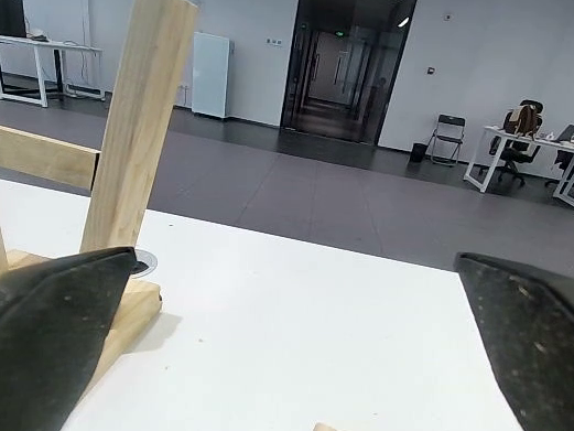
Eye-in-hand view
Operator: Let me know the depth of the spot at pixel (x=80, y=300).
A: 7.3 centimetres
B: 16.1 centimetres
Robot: A
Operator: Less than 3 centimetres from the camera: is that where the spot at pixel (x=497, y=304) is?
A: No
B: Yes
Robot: A
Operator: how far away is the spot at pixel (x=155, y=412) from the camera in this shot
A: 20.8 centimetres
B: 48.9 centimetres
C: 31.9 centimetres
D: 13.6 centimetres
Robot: A
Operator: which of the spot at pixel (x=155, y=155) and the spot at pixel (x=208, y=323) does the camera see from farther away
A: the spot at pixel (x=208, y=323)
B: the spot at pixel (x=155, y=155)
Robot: A
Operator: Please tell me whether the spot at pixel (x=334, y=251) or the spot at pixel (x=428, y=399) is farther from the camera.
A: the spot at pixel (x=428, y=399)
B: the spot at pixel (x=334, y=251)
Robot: B
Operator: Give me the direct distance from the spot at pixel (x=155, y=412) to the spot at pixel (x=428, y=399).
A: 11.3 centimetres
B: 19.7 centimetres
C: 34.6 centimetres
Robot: B
